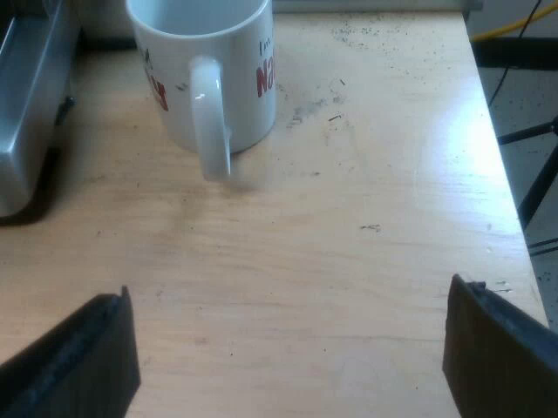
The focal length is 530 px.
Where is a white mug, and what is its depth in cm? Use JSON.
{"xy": [209, 70], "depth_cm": 28.3}
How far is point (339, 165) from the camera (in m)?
0.35
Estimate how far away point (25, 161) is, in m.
0.30
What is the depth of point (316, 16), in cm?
43.8
